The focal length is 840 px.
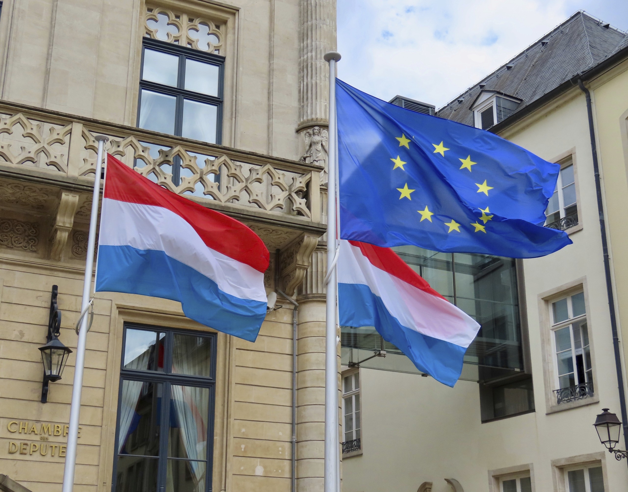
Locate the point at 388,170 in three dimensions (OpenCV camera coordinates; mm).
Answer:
(813, -824, 9148)

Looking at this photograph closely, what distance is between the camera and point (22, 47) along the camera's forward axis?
12539 millimetres

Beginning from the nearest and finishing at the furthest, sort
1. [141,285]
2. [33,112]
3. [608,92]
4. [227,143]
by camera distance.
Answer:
[141,285]
[33,112]
[227,143]
[608,92]

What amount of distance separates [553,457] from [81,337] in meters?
15.5

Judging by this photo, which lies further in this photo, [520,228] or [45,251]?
[45,251]

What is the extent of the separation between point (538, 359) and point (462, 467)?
13.4ft

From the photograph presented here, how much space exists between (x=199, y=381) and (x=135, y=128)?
12.1ft

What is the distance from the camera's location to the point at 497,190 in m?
9.75

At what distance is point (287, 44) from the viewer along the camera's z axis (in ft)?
48.0

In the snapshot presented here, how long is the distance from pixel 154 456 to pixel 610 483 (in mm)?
11799

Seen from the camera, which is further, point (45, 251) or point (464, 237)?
point (45, 251)

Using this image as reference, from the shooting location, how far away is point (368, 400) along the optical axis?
28.7 m

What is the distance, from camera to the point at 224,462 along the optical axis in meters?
11.4

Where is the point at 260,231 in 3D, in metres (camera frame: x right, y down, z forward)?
(-0.77, -0.21, 12.11)

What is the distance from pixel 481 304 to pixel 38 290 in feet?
46.5

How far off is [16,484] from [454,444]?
16.6m

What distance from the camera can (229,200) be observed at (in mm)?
12062

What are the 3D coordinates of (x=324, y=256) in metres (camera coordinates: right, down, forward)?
(0.16, 0.16, 12.80)

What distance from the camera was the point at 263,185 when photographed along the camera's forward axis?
13266mm

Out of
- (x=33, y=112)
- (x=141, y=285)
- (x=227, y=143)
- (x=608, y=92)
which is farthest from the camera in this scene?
(x=608, y=92)

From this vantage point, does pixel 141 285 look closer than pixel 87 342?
Yes

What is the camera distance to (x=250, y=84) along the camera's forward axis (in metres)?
14.1

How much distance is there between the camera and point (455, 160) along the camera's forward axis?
9.65 meters
